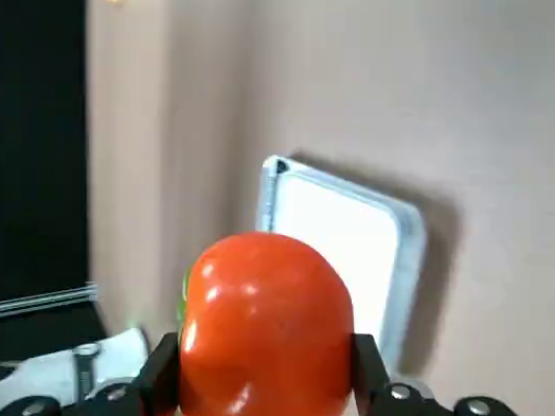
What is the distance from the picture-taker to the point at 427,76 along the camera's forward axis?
0.28 meters

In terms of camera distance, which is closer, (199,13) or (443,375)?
(443,375)

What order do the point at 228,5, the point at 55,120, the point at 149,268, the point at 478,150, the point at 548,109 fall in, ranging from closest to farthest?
the point at 548,109 < the point at 478,150 < the point at 228,5 < the point at 149,268 < the point at 55,120

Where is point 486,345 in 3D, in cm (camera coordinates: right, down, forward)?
(13.5, 8.9, 25.9)

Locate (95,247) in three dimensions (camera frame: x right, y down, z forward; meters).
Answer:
(-0.583, 0.126, 1.340)

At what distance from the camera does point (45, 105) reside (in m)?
1.19

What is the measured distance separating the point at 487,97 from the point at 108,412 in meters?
0.25

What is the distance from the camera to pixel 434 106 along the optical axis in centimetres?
27.5

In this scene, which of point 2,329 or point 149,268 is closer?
point 149,268

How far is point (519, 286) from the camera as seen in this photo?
0.782 ft

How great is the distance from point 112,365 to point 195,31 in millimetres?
662

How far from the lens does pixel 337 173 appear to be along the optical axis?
36.2 centimetres

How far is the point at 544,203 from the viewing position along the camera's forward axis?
222 mm

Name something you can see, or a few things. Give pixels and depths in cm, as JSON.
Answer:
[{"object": "tomato", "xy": [266, 340], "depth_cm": 12.0}, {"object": "scale", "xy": [344, 242], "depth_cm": 30.8}]

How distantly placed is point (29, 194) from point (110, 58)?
1.727 ft

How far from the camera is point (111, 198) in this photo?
43.34 inches

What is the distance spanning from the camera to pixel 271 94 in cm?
43.9

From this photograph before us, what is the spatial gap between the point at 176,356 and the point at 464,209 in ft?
0.68
